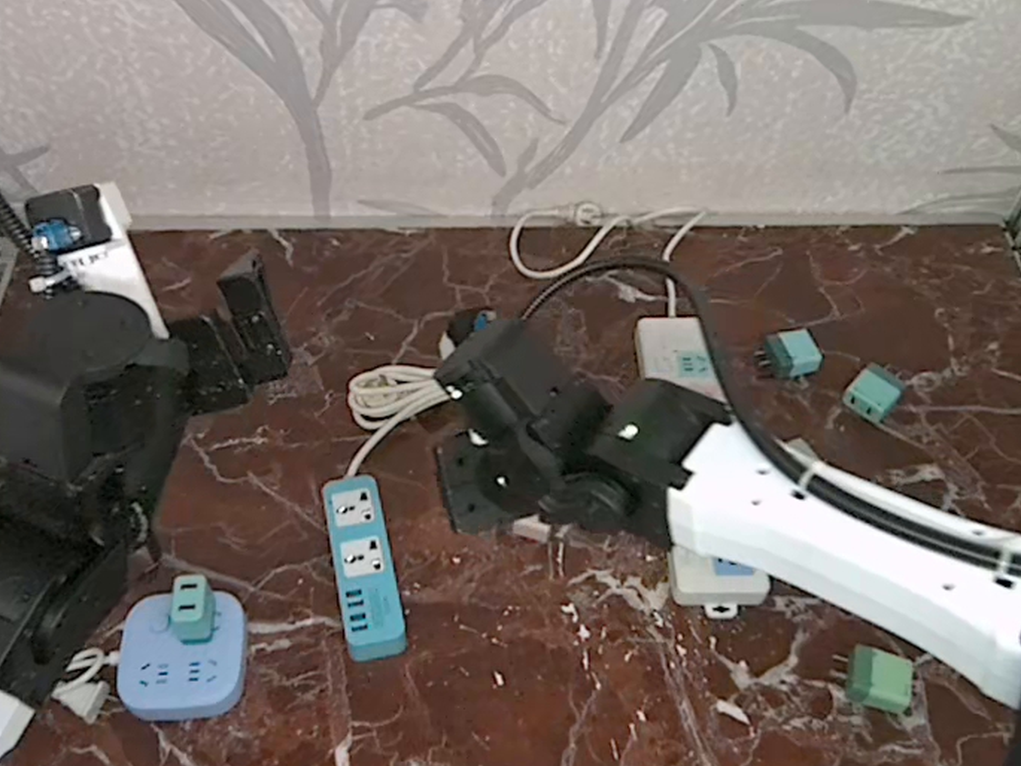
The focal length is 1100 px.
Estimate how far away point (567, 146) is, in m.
1.217
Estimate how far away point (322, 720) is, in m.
0.891
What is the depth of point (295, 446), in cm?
106.1
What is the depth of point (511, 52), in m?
1.122
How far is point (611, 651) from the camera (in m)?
0.926
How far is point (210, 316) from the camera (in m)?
0.586
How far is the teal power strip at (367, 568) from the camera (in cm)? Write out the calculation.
Edges: (352, 477), (382, 658)
Actual size ≈ 16.6 cm
Size in pixels = √((382 − 352)² + (658 − 477)²) = 183 px
Depth = focal length × actual size / size in pixels = 1100 × 16.6 / 183 = 99.8 cm
